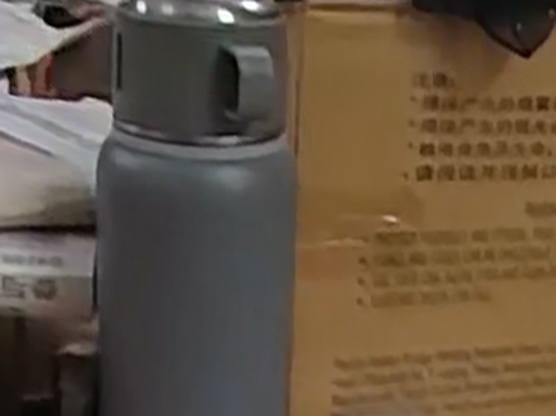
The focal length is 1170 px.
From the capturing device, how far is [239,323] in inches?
19.86

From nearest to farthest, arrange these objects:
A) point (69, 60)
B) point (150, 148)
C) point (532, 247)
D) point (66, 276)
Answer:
point (150, 148) < point (66, 276) < point (532, 247) < point (69, 60)

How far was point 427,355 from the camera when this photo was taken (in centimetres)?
62.8

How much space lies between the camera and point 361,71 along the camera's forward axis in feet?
1.879

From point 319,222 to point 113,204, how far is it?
0.378 feet

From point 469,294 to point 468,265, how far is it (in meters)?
0.017

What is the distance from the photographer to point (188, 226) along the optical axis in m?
0.491

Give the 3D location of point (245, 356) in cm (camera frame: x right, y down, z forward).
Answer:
(-1.4, 6.4, 51.0)

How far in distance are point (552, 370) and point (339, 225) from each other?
0.162 m

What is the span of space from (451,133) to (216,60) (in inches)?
6.40

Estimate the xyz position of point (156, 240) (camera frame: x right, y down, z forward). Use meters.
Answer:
(-0.050, 0.014, 0.505)

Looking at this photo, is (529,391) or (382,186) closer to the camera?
(382,186)

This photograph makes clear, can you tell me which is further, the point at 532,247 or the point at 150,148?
the point at 532,247

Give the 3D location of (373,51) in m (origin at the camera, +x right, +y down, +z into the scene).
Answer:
(0.047, -0.076, 0.577)

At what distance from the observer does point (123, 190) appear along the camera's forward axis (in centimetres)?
50.9

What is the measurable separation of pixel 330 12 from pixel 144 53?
120 millimetres

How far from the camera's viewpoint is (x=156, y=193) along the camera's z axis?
19.37 inches

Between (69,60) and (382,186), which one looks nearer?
(382,186)

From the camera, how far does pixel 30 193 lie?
1.906 feet

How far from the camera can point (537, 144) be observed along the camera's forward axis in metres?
0.602

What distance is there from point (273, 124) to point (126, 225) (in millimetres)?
77

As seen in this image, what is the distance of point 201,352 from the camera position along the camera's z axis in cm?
52.1

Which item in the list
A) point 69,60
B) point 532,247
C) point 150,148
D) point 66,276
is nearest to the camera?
point 150,148
